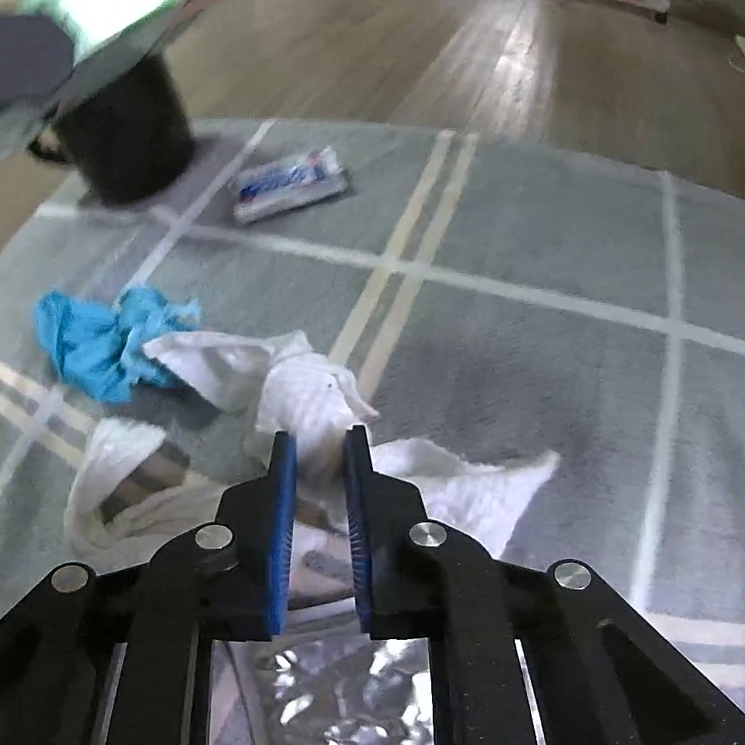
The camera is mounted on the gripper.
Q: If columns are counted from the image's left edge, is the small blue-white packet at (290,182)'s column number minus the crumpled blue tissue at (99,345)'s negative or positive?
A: Positive.
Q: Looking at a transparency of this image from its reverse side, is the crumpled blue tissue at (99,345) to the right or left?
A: Right.
